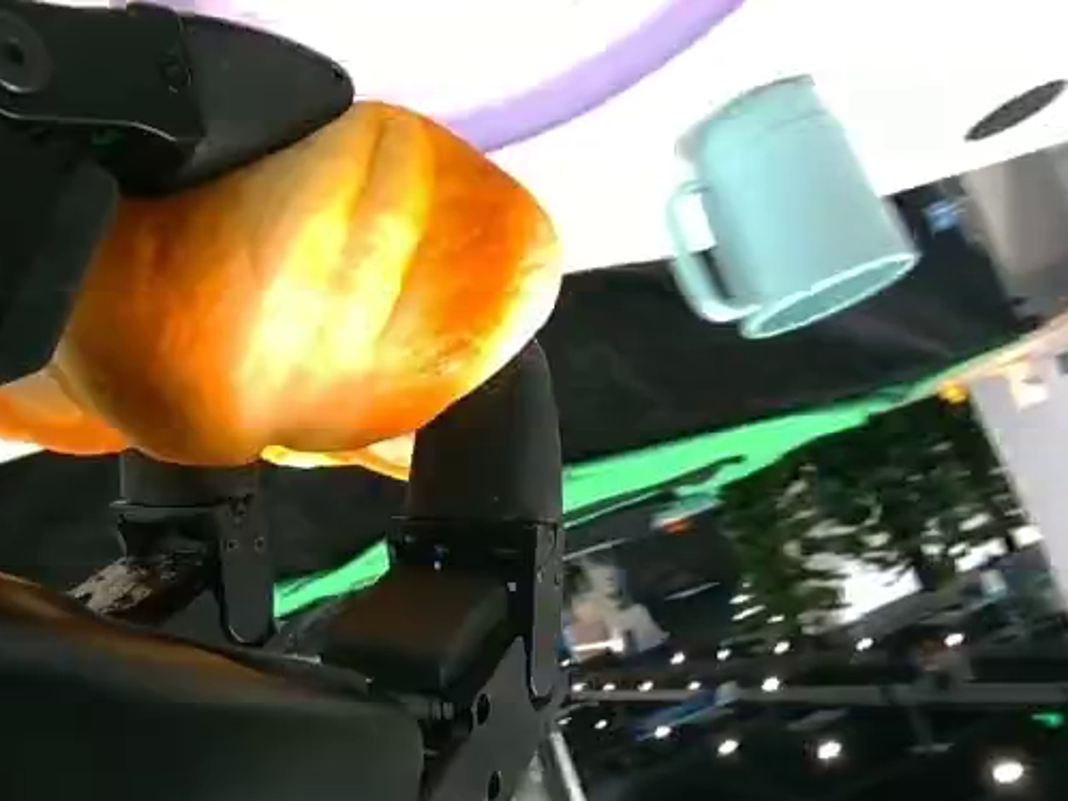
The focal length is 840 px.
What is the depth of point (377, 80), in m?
0.26
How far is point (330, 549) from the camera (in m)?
0.80
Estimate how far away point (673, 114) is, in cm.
36.4
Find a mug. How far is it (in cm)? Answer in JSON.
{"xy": [807, 238], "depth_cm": 35.8}
